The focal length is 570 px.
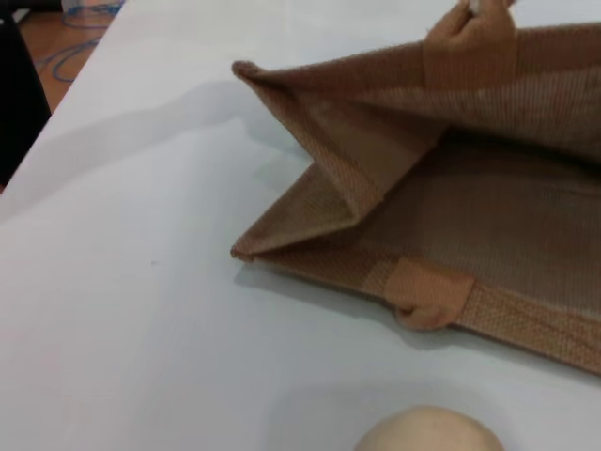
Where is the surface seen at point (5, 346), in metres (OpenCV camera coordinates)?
(-0.141, 0.056, 0.268)

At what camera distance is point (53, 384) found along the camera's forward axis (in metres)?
0.250

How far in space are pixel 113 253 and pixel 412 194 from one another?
0.570ft

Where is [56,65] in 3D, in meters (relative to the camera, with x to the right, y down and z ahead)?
(-0.925, -0.598, 2.125)

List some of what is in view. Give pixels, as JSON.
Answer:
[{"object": "pastry", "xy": [430, 434]}]

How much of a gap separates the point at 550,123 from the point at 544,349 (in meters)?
0.110

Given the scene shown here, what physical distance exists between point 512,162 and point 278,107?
0.163 metres

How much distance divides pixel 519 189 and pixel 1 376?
0.285m

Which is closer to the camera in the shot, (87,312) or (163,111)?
(87,312)

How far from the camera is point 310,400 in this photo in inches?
9.48

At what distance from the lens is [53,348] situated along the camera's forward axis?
0.875 feet

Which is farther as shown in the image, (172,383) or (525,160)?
(525,160)

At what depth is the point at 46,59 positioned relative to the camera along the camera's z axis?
7.109ft

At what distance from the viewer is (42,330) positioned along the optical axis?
27.5cm

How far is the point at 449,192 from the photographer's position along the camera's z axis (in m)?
0.335

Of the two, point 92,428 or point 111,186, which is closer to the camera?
point 92,428

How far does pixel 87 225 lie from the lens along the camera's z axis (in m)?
0.339

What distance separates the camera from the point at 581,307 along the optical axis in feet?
0.862
